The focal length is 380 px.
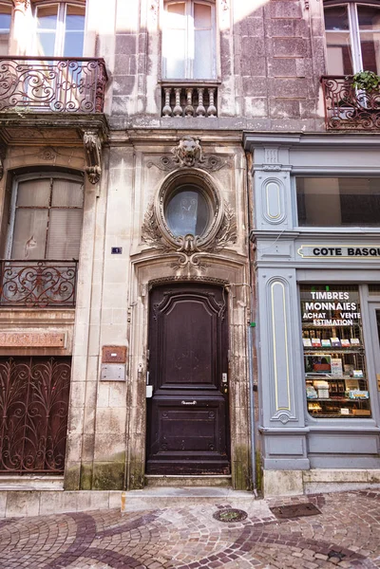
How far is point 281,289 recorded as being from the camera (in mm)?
6086

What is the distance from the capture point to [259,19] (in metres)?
7.25

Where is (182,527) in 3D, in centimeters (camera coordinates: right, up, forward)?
(-9, -293, 455)

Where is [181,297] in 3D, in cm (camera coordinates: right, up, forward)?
(-14, -22, 636)

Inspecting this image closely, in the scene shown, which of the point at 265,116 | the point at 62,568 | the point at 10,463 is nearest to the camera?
the point at 62,568

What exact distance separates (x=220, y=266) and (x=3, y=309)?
3.60 meters

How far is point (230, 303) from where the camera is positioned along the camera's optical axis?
20.4 ft

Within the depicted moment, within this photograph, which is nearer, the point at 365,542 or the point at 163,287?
the point at 365,542

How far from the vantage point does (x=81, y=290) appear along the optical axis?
6.16 m

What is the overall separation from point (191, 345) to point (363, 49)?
6640mm

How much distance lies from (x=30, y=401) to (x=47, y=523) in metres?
1.73

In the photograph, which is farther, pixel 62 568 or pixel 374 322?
pixel 374 322

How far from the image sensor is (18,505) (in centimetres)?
541

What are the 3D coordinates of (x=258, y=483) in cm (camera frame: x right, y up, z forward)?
(102, -294, 560)

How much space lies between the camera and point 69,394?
19.4ft

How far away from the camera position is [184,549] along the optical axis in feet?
13.2

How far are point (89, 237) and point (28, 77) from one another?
10.4 feet

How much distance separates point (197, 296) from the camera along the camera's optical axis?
6.34 metres

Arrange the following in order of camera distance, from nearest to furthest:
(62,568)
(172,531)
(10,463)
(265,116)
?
(62,568), (172,531), (10,463), (265,116)

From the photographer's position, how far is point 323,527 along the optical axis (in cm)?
434

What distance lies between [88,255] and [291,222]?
3.42 metres

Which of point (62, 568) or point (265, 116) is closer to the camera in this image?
point (62, 568)

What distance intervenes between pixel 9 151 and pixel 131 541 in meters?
6.37
